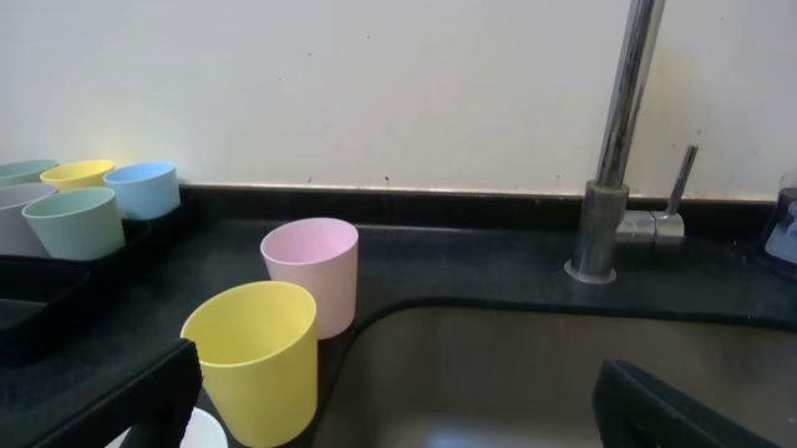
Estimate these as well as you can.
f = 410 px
[request] In this image, is the black tray at pixel (76,296) less than 6.5 inches from the tips of the fingers?
[reply] nope
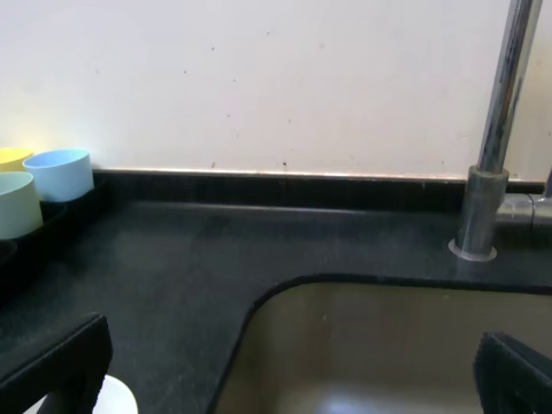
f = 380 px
[request] In this image, is the faucet at pixel (492,207) less than 8.2 inches from the tips of the fingers?
[reply] nope
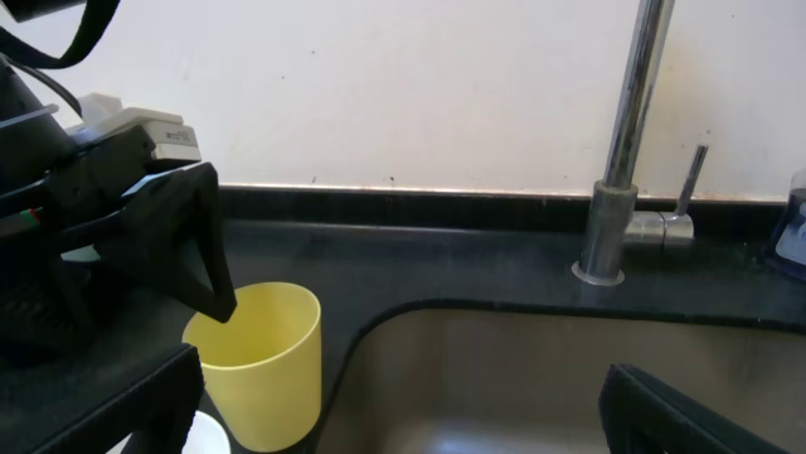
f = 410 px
[request] In this image, is the yellow cup at pixel (258,348) less than 4 inches from the tips of the fingers?
[reply] nope
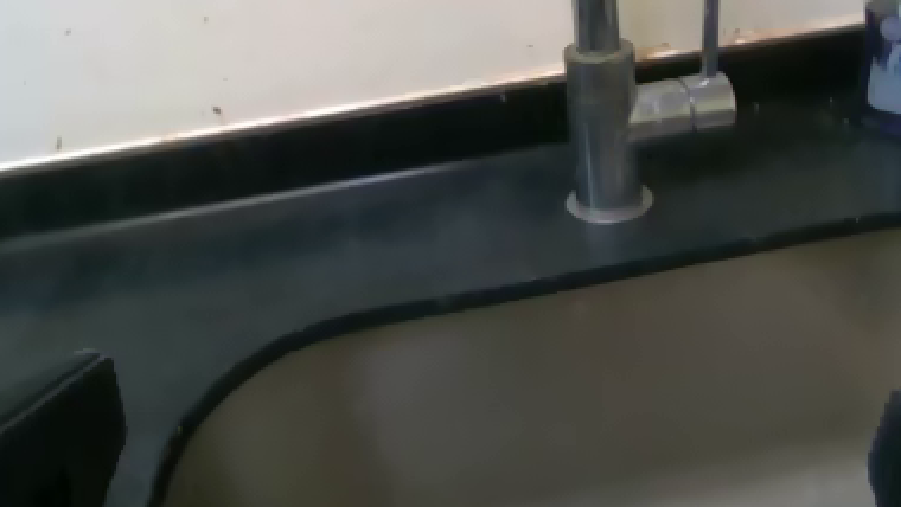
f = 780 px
[request] In this image, is the faucet at pixel (624,112) less than 17 inches from the tips of the fingers?
[reply] yep
